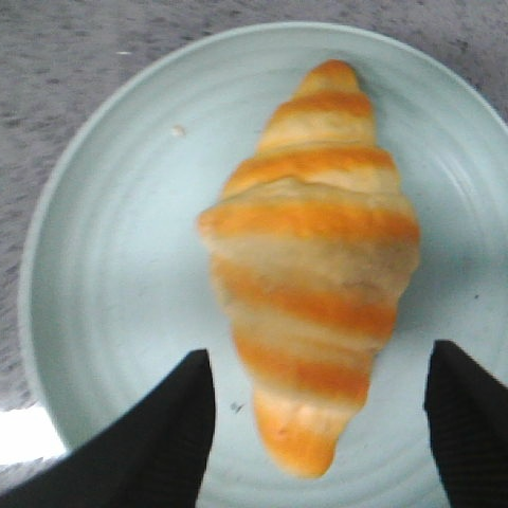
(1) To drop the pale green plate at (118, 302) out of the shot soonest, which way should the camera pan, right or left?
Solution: Right.
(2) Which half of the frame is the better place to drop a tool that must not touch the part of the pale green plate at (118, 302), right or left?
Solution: Right.
